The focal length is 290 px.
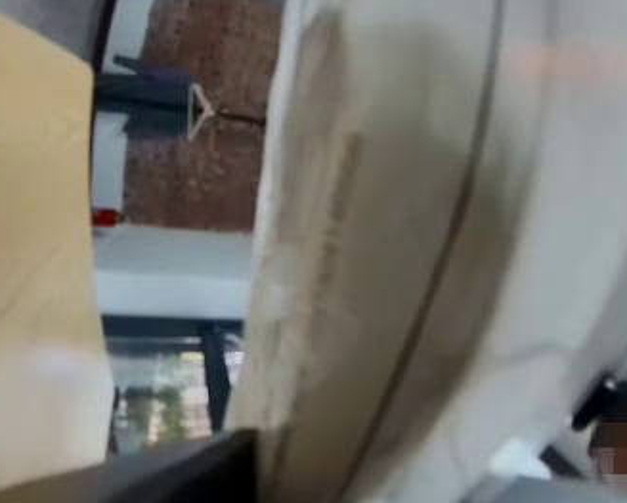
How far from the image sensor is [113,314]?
4.266 feet

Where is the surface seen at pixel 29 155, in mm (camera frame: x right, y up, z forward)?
(-259, 99, 192)

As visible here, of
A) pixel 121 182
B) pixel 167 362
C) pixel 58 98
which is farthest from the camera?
pixel 121 182

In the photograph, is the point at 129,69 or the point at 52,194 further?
the point at 129,69

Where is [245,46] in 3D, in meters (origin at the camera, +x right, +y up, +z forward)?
(-0.529, 1.741, 2.163)

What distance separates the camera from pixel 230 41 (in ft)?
6.882

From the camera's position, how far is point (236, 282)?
1.541 metres

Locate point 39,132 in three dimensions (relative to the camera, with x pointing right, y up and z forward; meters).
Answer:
(-0.262, 0.127, 0.204)

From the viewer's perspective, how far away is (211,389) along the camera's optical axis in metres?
1.107

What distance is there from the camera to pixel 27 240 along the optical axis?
0.200 m

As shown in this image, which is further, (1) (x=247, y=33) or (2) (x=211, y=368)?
(1) (x=247, y=33)

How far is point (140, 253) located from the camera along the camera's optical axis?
1597 millimetres

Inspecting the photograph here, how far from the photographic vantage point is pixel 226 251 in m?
2.024

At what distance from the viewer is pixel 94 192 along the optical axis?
1984 millimetres

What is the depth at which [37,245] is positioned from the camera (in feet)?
0.719

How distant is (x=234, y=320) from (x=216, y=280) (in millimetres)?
285

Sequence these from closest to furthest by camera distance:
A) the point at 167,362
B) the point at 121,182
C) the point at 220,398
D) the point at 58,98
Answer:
the point at 58,98 → the point at 220,398 → the point at 167,362 → the point at 121,182

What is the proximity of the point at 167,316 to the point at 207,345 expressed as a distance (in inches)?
11.32

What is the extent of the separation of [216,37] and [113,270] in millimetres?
2035

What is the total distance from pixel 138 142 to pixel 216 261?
126.8 centimetres

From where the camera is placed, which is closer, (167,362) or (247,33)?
(167,362)

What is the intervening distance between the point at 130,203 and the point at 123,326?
4.217ft

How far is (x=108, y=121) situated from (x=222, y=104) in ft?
3.064
